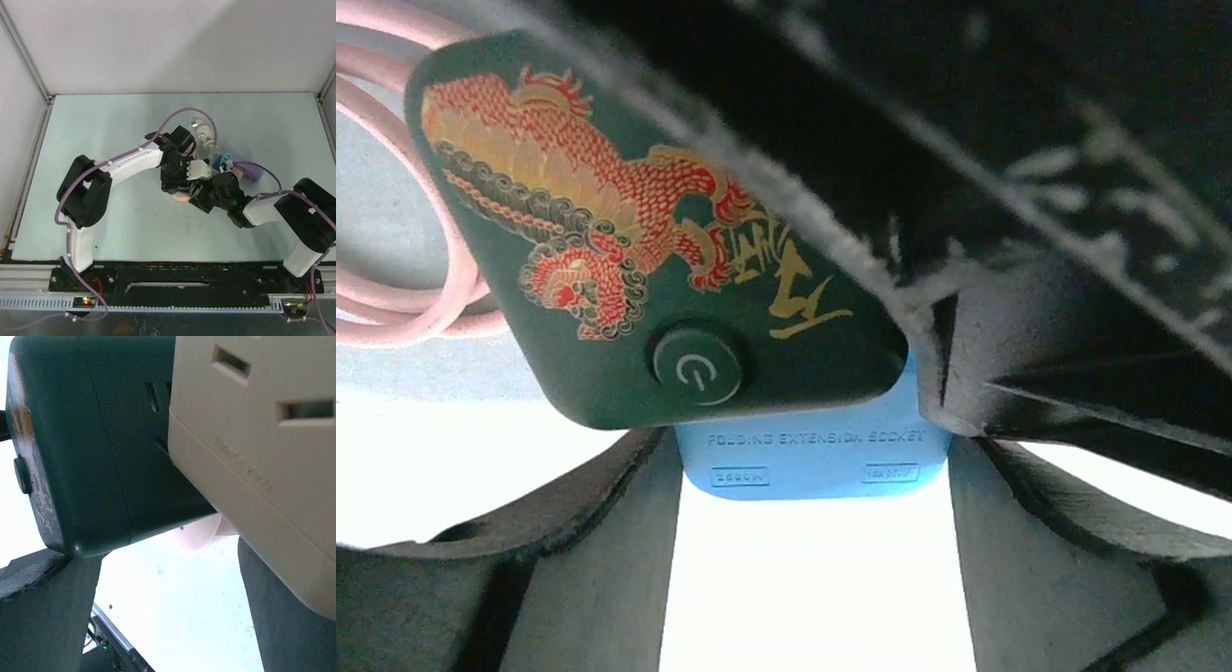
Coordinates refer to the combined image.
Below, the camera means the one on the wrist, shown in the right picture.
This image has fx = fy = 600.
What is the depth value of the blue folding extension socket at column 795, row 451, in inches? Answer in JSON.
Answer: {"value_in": 5.3}
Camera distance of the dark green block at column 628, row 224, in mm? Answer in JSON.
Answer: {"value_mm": 74}
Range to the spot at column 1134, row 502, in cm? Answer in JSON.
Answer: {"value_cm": 20.5}
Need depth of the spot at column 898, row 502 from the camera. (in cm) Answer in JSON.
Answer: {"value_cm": 22.1}
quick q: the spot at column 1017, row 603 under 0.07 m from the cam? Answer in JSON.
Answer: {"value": false}
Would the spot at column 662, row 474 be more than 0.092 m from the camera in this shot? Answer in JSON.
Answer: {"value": true}
